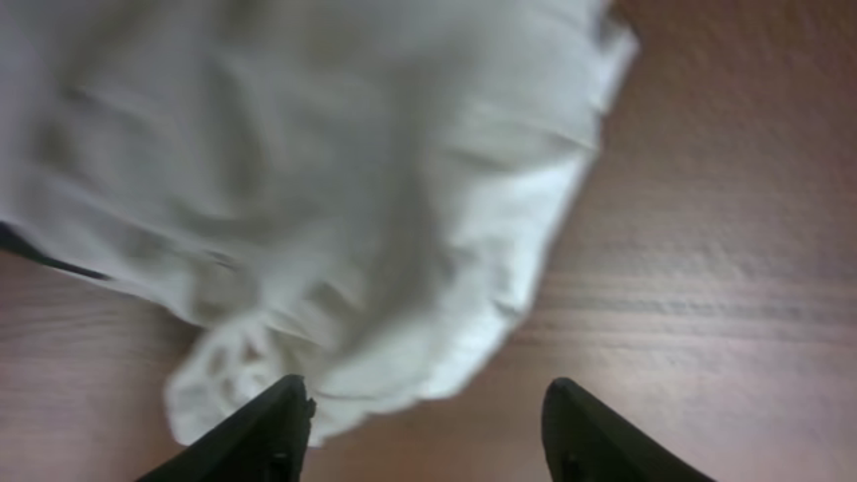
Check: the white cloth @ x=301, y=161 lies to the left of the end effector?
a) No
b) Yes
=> b
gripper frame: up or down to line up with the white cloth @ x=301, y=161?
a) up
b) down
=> a
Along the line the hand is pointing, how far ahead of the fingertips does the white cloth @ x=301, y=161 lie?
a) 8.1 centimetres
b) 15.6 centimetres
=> a
